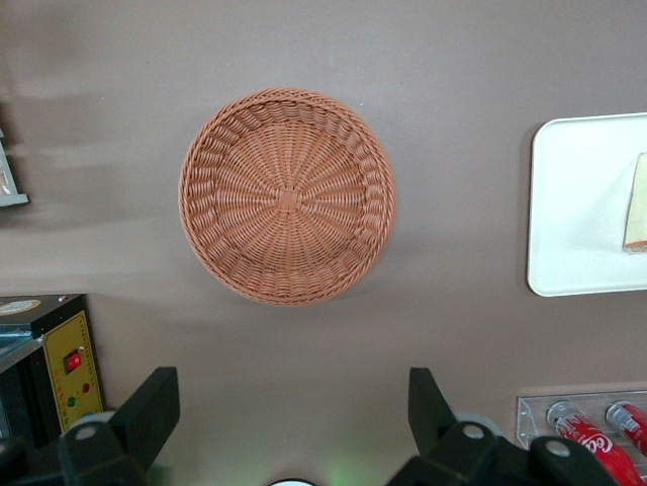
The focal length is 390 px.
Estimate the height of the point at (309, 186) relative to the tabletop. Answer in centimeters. 1.8 centimeters
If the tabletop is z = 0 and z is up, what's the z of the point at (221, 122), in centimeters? 5.8 centimeters
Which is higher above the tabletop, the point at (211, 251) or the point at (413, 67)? The point at (211, 251)
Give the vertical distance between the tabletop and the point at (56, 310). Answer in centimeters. 6.2 centimeters
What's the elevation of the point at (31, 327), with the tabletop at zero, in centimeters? 10.9 centimeters
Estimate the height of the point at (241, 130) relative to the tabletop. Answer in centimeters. 2.6 centimeters
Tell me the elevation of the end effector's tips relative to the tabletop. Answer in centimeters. 43.8 centimeters
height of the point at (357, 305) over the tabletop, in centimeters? 0.0 centimeters
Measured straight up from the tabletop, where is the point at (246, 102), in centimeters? 6.0 centimeters
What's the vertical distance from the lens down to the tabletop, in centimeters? 58.6 centimeters
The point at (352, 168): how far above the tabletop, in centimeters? 1.7 centimeters
